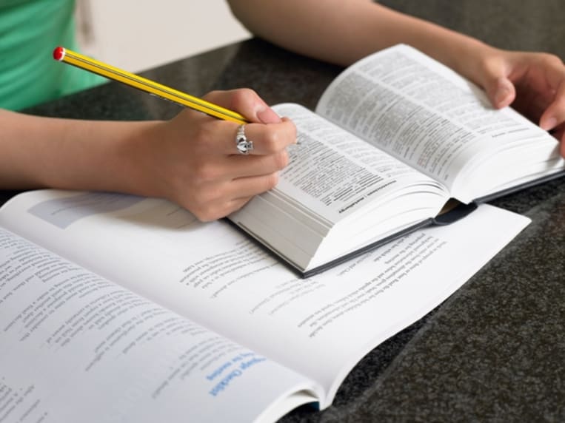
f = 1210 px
- Before I do anything, I need to know how wide the yellow pencil near (146, 85) is. (in metres) Tell me briefly.
- I'd say 0.008 metres.
